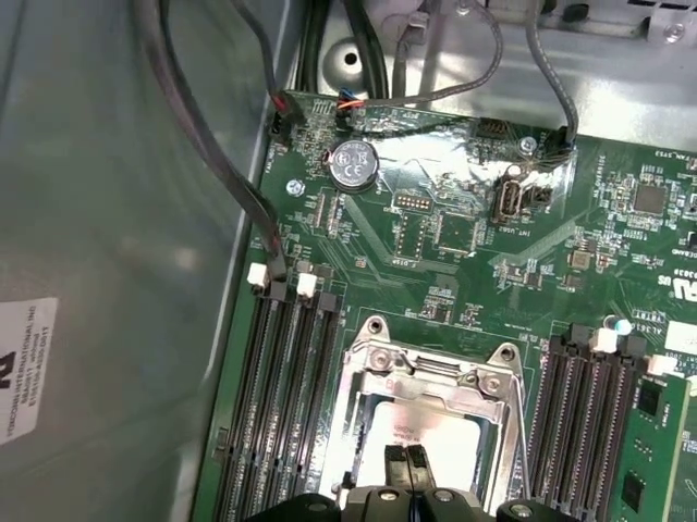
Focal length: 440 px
**Question:** Please work out how wide the coin battery is. Reply in plain English.
**Answer:** Edge to edge, the coin battery spans 2.1 centimeters.

**Question:** What distance is there between the pale cpu near [436, 425] and the silvery cpu cover near [370, 375]? Reply in plain English.
**Answer:** Measured in 3D, the distance from the pale cpu to the silvery cpu cover is 3.2 centimeters.

